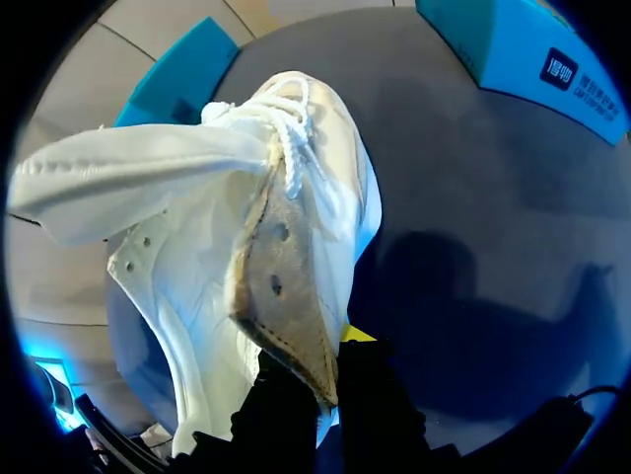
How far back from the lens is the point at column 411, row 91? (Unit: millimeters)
158 millimetres
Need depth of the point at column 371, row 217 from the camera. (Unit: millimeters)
143 millimetres
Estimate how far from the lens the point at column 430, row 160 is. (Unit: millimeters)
145 millimetres
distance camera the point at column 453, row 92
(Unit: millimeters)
144 millimetres
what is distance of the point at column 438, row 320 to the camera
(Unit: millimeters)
127 millimetres
